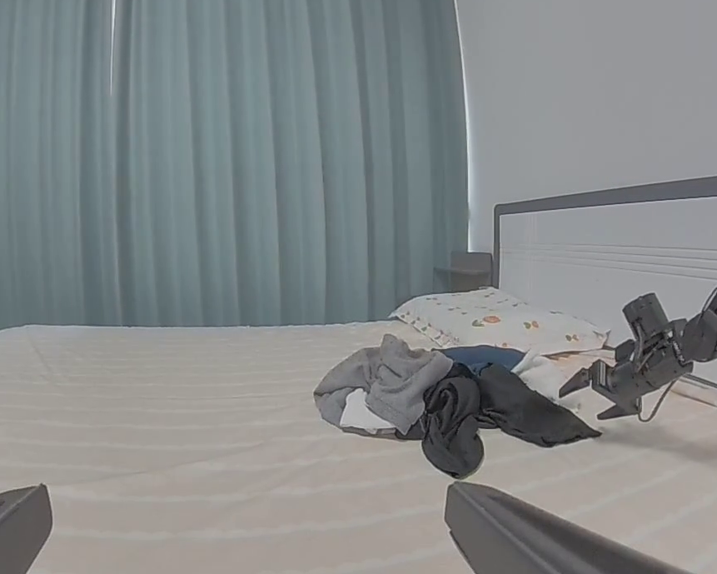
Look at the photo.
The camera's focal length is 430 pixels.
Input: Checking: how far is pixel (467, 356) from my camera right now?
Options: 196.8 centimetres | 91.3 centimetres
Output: 91.3 centimetres
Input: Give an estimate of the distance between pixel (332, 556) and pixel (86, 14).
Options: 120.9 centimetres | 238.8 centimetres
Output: 238.8 centimetres
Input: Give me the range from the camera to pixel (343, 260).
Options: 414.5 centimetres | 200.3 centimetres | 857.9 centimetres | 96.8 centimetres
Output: 200.3 centimetres
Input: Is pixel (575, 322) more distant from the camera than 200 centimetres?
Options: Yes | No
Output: No
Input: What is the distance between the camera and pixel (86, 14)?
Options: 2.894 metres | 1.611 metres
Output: 1.611 metres
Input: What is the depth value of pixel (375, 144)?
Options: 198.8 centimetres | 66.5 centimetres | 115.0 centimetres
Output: 198.8 centimetres
